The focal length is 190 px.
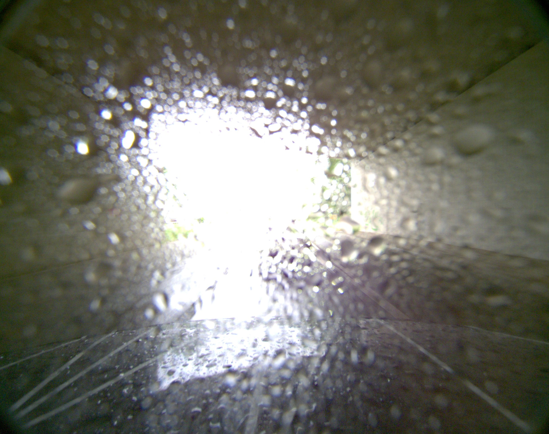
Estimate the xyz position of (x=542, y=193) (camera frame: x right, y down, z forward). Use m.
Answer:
(7.60, -0.74, 5.48)

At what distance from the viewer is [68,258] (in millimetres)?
5921

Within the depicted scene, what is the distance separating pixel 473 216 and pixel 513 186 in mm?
1598

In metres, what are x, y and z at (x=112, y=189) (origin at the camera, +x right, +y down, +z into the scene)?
(-6.34, -1.16, 7.48)

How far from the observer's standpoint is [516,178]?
6.09 m

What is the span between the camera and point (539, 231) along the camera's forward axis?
556cm

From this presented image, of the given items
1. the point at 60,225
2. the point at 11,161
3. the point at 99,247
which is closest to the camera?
the point at 11,161

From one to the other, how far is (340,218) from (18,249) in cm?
3049

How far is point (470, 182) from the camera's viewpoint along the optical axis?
7562mm

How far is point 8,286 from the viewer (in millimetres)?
4548

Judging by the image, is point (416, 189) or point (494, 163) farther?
point (416, 189)

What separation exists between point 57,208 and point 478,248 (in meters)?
14.2

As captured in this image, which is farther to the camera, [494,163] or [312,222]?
[312,222]

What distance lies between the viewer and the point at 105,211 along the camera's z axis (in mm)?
7217

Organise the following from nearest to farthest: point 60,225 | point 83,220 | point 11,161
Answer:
point 11,161 → point 60,225 → point 83,220

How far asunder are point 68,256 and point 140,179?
4.31 metres

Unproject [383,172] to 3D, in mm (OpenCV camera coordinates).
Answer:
(7761, -3346, 13825)

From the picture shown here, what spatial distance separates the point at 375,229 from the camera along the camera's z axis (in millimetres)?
15273

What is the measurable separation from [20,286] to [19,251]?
2.96 feet

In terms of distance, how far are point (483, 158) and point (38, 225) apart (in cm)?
1436

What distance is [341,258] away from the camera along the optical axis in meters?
7.70

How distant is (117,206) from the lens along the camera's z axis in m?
7.72

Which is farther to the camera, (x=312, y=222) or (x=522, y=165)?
(x=312, y=222)
